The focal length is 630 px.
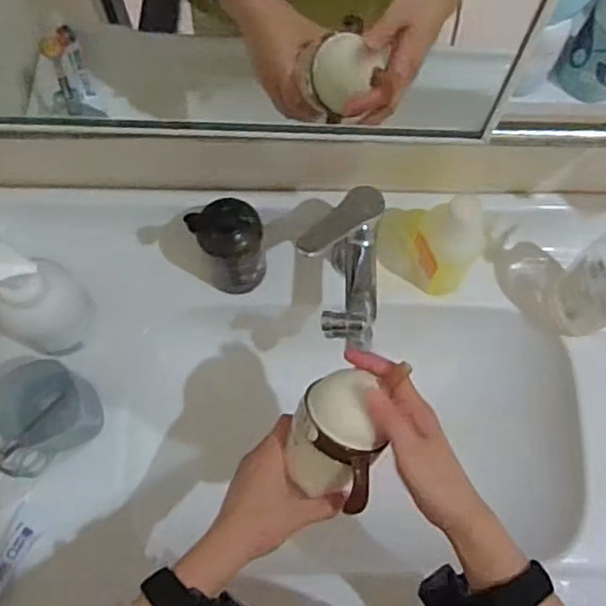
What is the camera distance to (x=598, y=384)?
2.262ft

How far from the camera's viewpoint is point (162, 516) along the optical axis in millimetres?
685

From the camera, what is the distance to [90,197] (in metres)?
0.706

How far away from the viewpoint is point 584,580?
0.655 metres

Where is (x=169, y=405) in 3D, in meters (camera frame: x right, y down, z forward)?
(-0.151, 0.117, 0.714)

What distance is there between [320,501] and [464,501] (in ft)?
0.401

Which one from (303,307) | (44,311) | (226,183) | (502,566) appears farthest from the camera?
(303,307)

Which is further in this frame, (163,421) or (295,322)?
(295,322)

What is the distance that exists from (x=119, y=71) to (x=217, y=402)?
45.4 centimetres

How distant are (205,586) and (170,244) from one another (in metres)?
0.386

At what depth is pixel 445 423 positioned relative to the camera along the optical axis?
717 mm

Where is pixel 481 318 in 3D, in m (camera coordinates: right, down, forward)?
(0.205, 0.018, 0.709)

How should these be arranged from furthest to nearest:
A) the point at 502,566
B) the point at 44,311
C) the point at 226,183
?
the point at 226,183
the point at 44,311
the point at 502,566

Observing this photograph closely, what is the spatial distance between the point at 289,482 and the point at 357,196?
0.265 meters

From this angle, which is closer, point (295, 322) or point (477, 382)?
point (477, 382)

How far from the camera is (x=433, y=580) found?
0.488 metres

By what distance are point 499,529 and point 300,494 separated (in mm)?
160

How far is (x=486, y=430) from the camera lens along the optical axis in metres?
0.707

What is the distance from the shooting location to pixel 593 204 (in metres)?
0.742

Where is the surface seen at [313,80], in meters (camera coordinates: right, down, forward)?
(0.010, -0.212, 0.607)

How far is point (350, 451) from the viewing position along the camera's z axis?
0.484 m

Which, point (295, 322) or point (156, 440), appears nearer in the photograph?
point (156, 440)

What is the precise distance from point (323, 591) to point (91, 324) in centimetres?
36.5
